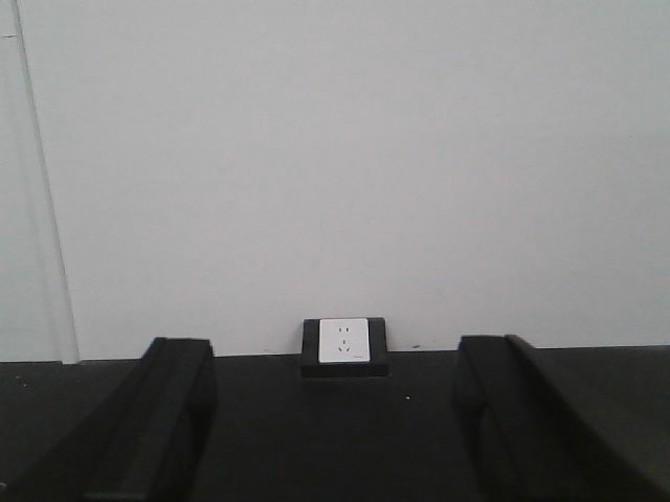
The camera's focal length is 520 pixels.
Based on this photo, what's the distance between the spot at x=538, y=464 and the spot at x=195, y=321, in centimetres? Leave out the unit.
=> 92.0
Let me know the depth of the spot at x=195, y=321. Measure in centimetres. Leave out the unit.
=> 94.3
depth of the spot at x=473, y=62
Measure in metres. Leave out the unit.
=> 0.821
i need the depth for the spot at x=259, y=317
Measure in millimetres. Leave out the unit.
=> 937
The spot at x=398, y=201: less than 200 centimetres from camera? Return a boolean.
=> True
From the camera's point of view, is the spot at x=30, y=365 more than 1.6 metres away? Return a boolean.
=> False
